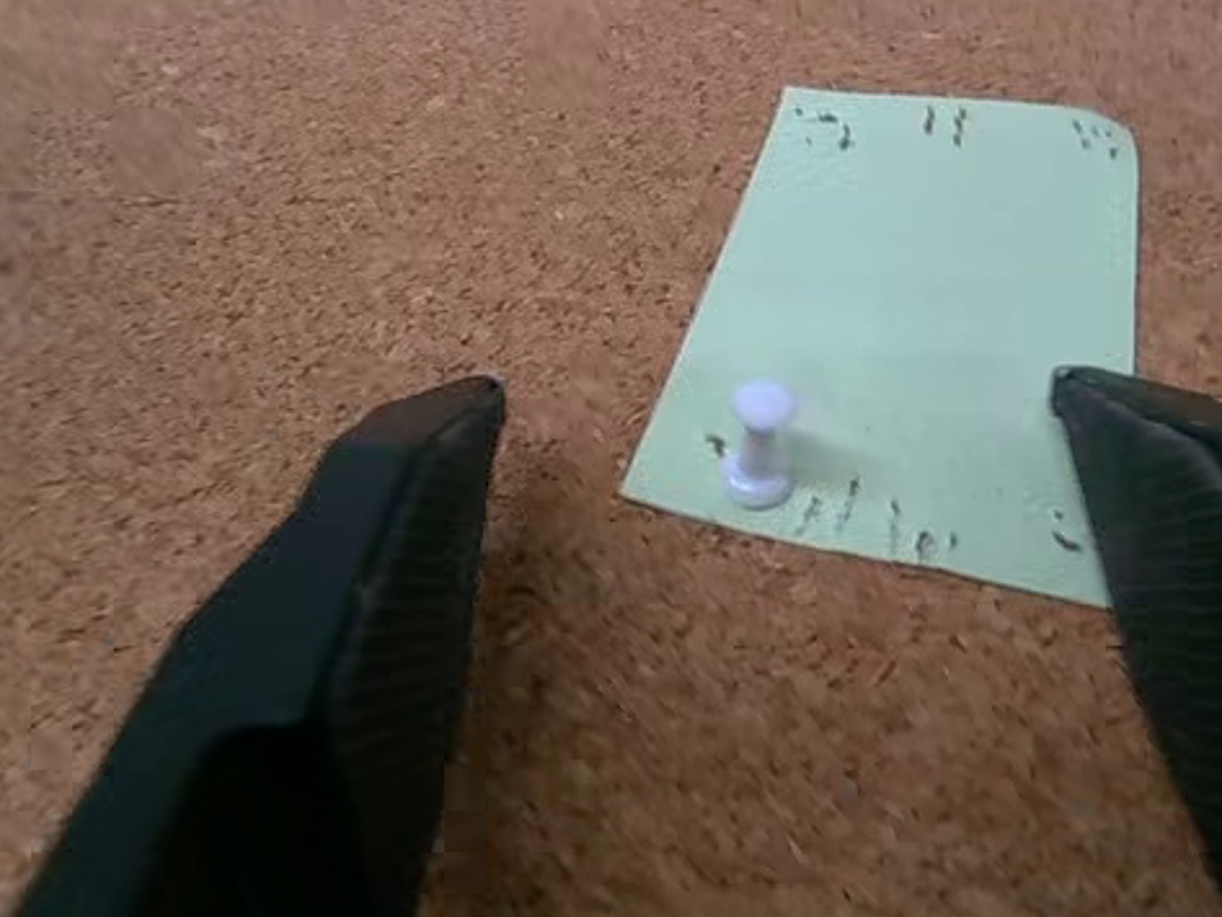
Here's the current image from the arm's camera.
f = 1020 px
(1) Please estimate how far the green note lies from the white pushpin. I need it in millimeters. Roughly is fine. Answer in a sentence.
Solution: That's roughly 30 millimetres.
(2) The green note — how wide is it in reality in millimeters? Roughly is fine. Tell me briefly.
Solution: Somewhere near 50 millimetres.
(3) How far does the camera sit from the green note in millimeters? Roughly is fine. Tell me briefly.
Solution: Somewhere near 118 millimetres.
